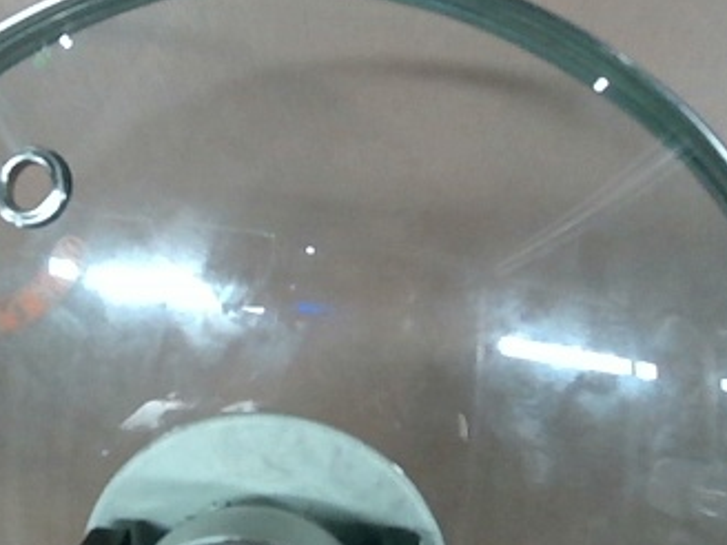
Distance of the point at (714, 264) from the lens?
26.0 cm
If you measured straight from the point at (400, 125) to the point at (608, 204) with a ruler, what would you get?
6.7 cm
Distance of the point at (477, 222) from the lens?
26.9 cm
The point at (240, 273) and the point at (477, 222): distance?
7.5 cm
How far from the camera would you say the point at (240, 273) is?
26.5 cm
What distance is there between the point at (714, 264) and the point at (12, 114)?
20.8 cm
